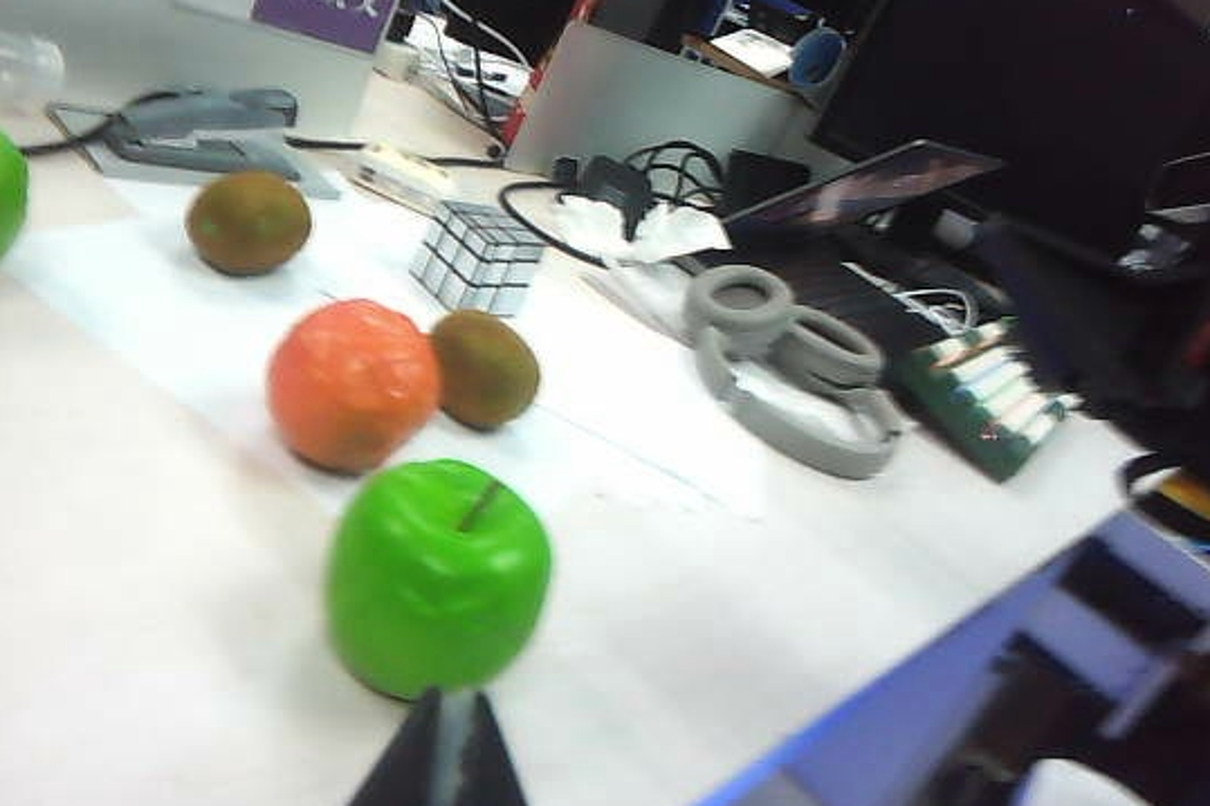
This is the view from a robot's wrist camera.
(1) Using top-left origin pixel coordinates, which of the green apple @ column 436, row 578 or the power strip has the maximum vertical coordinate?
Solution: the green apple
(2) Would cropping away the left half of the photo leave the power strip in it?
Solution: no
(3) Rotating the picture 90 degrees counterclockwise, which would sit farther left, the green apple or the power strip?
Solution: the power strip
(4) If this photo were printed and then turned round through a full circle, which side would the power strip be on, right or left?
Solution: left
